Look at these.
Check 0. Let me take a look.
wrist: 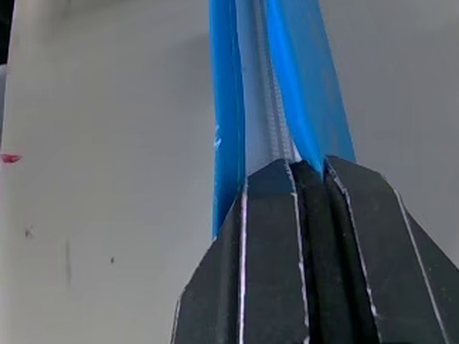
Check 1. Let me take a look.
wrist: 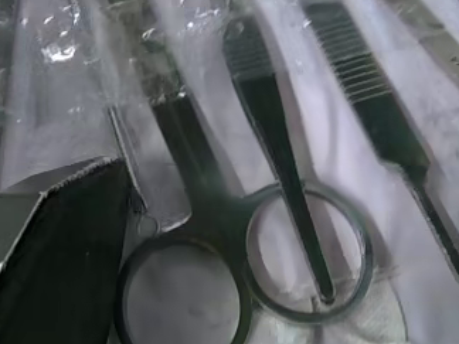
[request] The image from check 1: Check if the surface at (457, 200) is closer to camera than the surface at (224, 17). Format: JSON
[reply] {"estimate": true}
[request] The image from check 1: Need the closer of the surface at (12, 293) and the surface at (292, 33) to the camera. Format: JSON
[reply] {"estimate": "surface at (12, 293)"}
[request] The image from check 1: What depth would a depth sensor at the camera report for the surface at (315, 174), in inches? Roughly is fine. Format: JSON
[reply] {"estimate_in": 4}
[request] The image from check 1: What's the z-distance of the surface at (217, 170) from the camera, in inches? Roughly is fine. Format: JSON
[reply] {"estimate_in": 4}
